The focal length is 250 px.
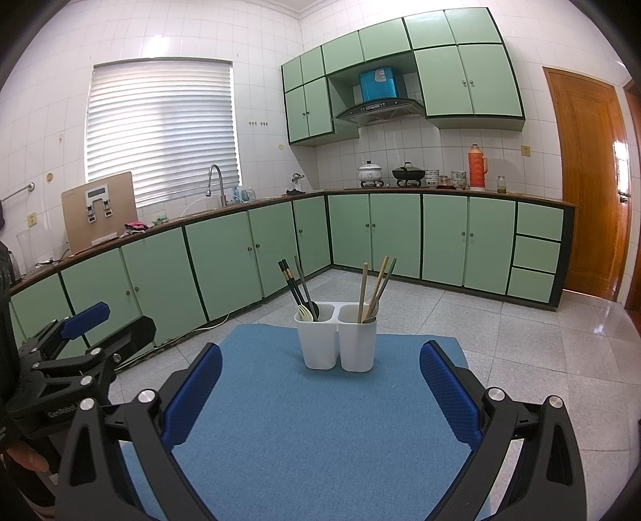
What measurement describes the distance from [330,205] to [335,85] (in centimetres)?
129.8

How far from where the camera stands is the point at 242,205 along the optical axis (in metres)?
1.66

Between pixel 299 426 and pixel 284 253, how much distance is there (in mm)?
1724

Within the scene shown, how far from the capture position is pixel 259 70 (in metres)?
1.94

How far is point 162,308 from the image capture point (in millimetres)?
1309

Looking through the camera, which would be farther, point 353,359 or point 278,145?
point 278,145

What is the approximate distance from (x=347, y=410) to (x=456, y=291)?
1.71m

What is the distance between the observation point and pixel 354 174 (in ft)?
8.49

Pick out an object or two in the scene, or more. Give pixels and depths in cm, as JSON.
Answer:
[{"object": "blue mat", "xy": [321, 433], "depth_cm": 33.1}, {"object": "white two-compartment utensil holder", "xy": [337, 341], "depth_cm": 47.2}]

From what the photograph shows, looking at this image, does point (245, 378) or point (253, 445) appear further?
point (245, 378)

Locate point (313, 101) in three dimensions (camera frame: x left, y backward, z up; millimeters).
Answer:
(76, -2062, 1733)

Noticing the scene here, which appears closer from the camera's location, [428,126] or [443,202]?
[443,202]

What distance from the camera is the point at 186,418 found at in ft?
0.23

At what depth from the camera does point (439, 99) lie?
134.3cm

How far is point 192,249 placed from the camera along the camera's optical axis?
1.42m

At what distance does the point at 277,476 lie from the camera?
25.6cm

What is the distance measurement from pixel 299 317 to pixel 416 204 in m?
1.60

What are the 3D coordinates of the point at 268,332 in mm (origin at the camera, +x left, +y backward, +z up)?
(137, -630, -157)
